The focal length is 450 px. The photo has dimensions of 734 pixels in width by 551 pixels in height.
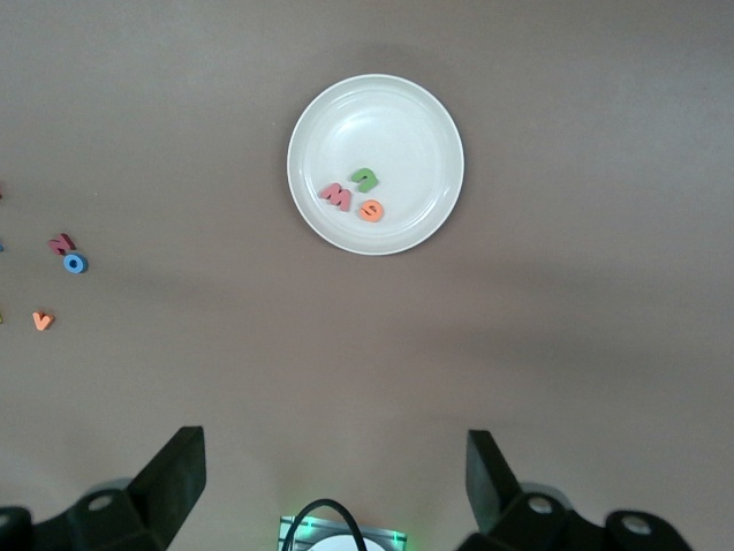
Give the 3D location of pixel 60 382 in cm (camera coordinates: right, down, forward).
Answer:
(-43.5, 15.1, 62.8)

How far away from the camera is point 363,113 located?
0.50 m

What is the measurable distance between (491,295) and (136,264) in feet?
1.49

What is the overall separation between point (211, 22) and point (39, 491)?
72.7 centimetres

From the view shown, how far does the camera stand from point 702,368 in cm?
57.0

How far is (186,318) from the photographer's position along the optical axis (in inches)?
23.25

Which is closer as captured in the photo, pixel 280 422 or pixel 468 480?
pixel 468 480

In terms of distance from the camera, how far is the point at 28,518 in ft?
0.33

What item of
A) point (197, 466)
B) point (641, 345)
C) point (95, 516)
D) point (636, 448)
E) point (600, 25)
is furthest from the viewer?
point (636, 448)

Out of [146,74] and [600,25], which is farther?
[146,74]

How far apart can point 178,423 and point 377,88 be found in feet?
1.72

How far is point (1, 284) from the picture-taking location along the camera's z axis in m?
0.59

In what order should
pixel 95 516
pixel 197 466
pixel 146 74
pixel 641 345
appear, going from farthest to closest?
pixel 641 345 → pixel 146 74 → pixel 197 466 → pixel 95 516

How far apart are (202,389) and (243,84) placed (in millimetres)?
401

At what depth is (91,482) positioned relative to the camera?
2.219 feet

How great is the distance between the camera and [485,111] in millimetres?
499

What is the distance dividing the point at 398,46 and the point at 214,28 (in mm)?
203

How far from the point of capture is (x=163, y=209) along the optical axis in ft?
1.80

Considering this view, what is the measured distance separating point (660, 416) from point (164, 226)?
2.287ft

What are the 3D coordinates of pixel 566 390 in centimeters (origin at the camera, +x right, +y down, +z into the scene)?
(26.6, 15.3, 59.0)

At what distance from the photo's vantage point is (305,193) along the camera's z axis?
1.711 feet

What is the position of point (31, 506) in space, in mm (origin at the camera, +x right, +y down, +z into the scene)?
(-526, 363, 696)
